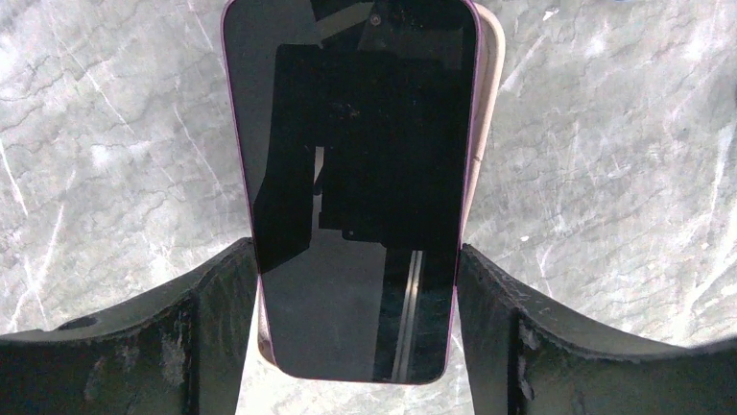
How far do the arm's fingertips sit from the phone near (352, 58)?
6.8cm
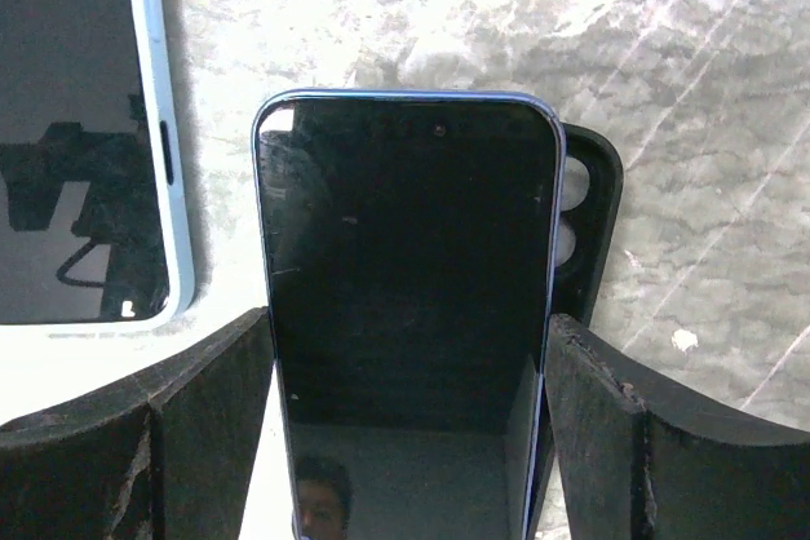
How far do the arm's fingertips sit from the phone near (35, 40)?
13.9cm
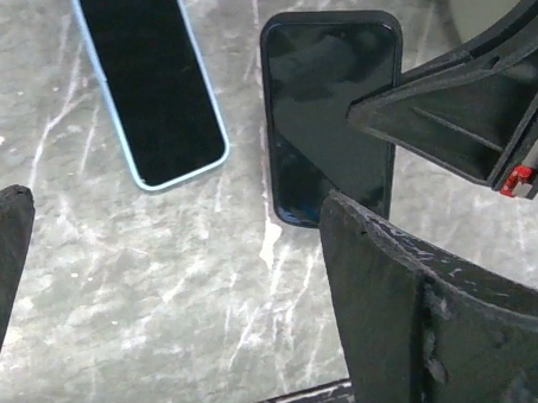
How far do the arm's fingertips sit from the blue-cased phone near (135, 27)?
22.7cm
